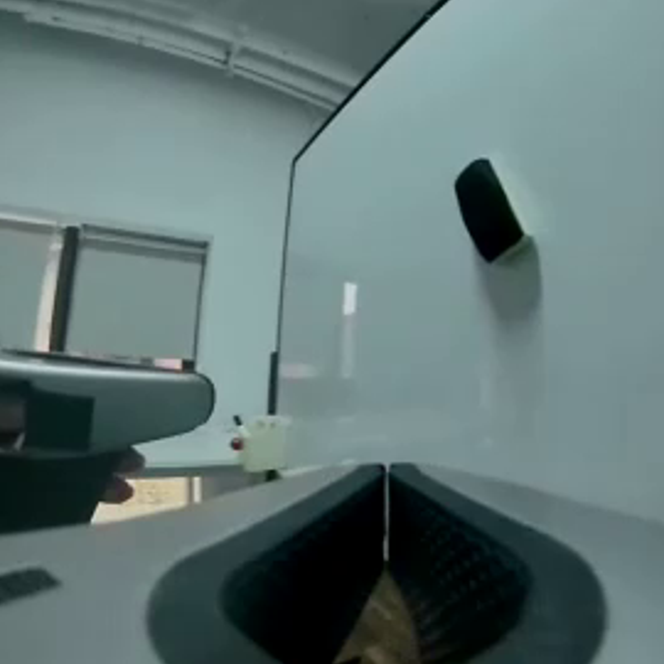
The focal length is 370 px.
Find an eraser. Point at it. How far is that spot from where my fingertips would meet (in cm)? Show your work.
Where the fingertips would meet: at (357, 456), depth: about 10.7 cm
Eraser: at (490, 212), depth: about 35.1 cm
Ahead = object depth - fingertip depth = 35.1 - 10.7 = 24.4 cm
Right of the fingertips: about 11.4 cm
Down from the fingertips: about -12.1 cm
Distance = sqrt(ahead^2 + right^2 + down^2) = sqrt(24.4^2 + 11.4^2 + (-12.1)^2) = 29.5 cm
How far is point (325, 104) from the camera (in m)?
2.169
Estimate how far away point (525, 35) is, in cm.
37.1
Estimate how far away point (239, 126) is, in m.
2.009
